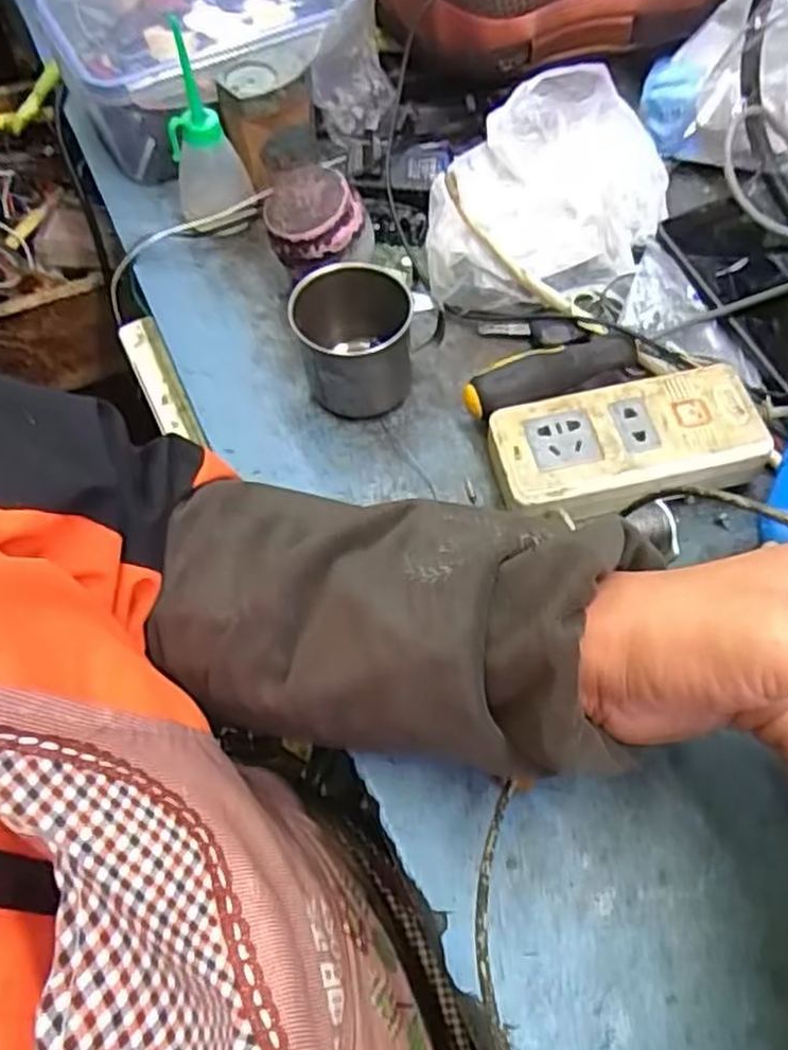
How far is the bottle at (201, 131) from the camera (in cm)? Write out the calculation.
Edge pixels: (170, 18), (256, 211)
Actual size ≈ 13.6 cm
Apparent size = sqrt((256 - 170)^2 + (211 - 18)^2) = 211 px
Focal length ≈ 760 px
Distance from the camera = focal length * actual size / apparent size = 760 * 13.6 / 211 = 49.0 cm
